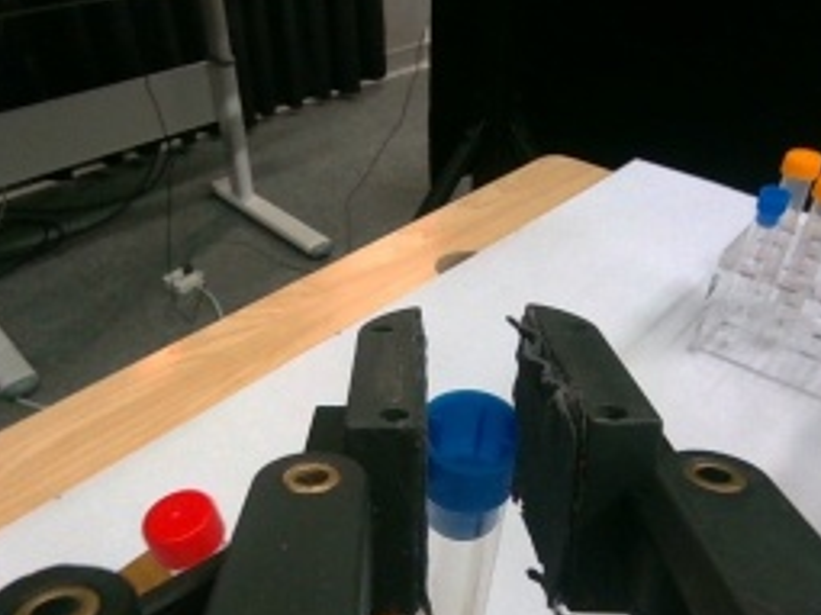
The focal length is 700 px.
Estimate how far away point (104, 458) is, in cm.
41.9
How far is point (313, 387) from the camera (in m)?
0.438
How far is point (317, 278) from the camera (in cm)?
57.4
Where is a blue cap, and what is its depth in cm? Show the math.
Location: (474, 433)
Endpoints: (473, 391), (473, 513)
Span in pixels = 513 - 391 = 122 px
Physical span ≈ 1.6 cm
Depth = focal length · physical span / span in pixels = 700 · 1.6 / 122 = 9.2 cm
